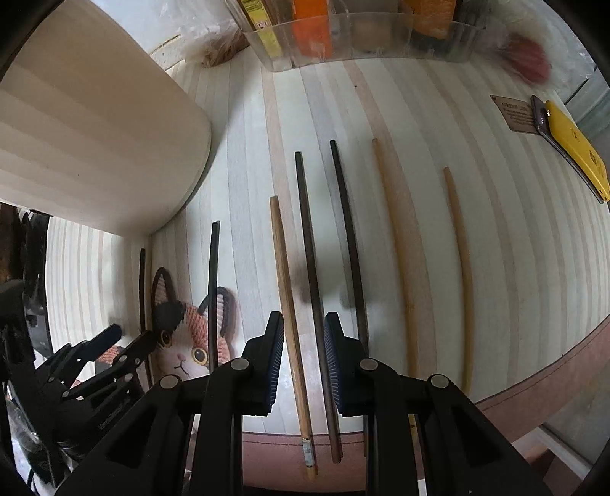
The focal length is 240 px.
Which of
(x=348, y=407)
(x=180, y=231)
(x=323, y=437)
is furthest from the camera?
(x=180, y=231)

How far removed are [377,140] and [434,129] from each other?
0.175 feet

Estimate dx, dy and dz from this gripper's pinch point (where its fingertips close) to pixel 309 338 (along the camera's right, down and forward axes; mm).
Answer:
(2, 18, 24)

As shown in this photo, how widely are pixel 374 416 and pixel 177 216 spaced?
0.654 feet

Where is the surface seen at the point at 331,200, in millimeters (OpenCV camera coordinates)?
(19, -39, 159)

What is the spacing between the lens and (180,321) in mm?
172

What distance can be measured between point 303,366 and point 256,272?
0.242 ft

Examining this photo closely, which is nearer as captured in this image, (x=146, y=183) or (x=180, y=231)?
(x=146, y=183)

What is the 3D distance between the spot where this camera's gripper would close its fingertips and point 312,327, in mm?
27

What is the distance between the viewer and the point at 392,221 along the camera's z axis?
0.494ft

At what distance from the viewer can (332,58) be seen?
16.8cm

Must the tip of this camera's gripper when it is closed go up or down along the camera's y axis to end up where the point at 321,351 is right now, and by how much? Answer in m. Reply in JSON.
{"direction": "down", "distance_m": 0.027}

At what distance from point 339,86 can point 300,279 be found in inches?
6.68

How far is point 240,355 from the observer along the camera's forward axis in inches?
6.33

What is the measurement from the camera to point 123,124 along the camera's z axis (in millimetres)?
91

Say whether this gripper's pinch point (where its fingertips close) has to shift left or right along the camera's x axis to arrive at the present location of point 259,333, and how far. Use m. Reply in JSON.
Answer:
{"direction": "left", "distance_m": 0.033}

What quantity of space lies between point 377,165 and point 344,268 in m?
0.077

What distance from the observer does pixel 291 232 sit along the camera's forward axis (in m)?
0.162

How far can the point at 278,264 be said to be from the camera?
162mm

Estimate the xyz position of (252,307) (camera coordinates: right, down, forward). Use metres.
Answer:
(-0.037, 0.035, 0.162)

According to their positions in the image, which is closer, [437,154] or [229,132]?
[437,154]

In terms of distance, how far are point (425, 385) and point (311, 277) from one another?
0.338ft

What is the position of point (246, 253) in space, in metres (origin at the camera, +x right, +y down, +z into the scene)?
(-0.041, -0.003, 0.167)

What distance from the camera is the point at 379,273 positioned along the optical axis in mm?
149

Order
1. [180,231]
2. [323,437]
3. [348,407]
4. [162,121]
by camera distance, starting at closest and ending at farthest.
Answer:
[348,407] < [162,121] < [323,437] < [180,231]

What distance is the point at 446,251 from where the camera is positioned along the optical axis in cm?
14.2
